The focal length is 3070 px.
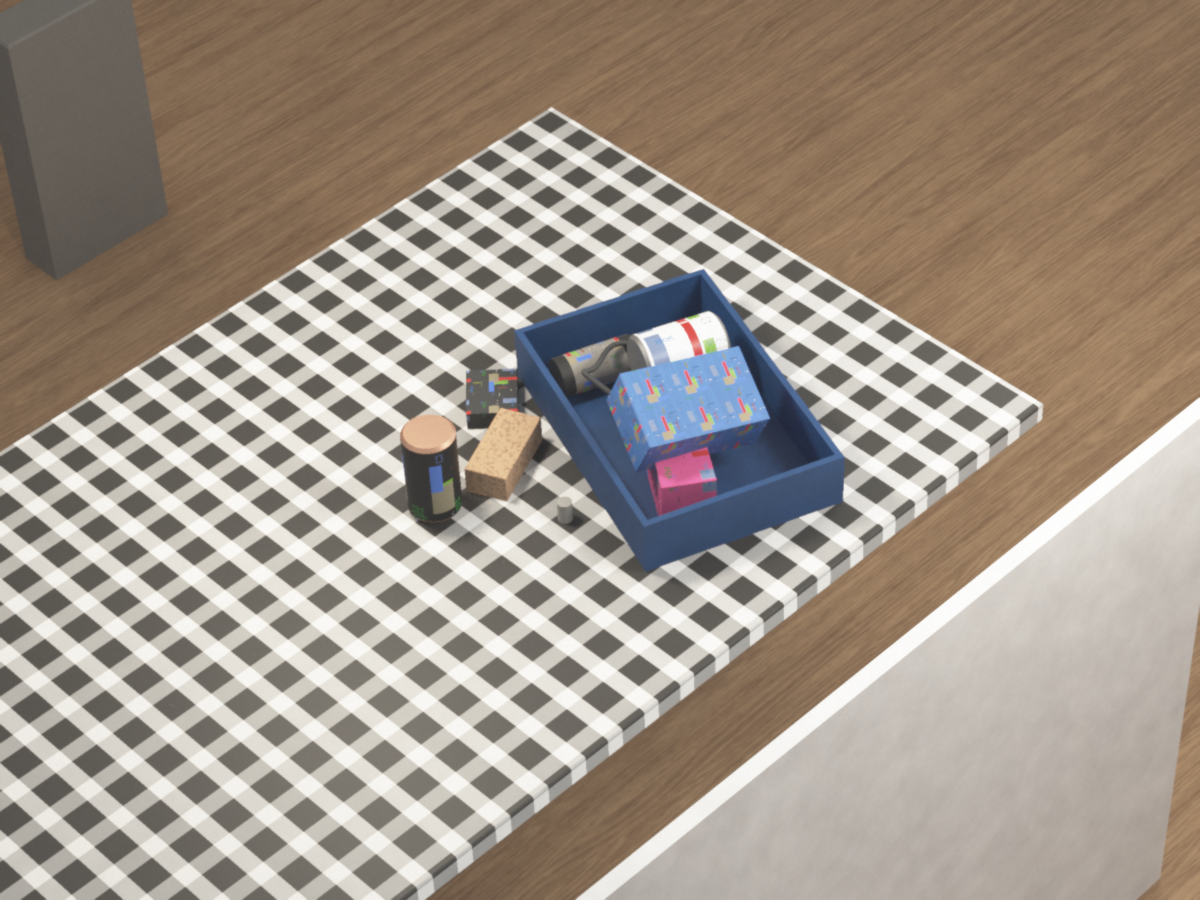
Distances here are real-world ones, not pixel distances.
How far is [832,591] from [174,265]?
4.319 ft

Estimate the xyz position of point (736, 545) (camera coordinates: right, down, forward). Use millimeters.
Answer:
(161, 112, 3609)

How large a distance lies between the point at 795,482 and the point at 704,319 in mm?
259

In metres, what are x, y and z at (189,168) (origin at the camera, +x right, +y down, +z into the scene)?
(-0.711, -0.488, 5.316)

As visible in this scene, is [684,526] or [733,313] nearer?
[684,526]

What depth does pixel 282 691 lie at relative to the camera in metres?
3.47

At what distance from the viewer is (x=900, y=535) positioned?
461.6cm

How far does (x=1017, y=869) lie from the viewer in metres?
3.76

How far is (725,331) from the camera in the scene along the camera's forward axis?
372.4 cm

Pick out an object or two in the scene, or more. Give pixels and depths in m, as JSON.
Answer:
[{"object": "can", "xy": [431, 468], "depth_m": 3.587}, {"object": "box", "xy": [503, 454], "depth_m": 3.679}]

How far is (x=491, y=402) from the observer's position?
376.2cm

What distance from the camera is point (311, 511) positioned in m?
3.68

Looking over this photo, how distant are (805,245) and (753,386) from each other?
4.968ft

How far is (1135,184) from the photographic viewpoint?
5.19m

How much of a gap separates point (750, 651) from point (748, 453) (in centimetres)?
79.7

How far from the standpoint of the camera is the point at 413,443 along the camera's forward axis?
357.7 cm
